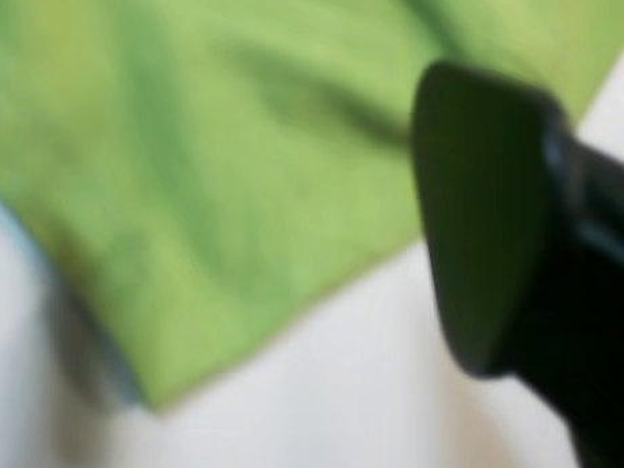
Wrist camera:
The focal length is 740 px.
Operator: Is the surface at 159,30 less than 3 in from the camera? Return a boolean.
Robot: false
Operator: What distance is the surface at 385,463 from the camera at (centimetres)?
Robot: Approximately 19.5 cm.
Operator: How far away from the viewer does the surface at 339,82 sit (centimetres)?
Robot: That's 17.4 cm.
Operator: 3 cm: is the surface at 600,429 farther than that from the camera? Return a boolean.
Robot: true
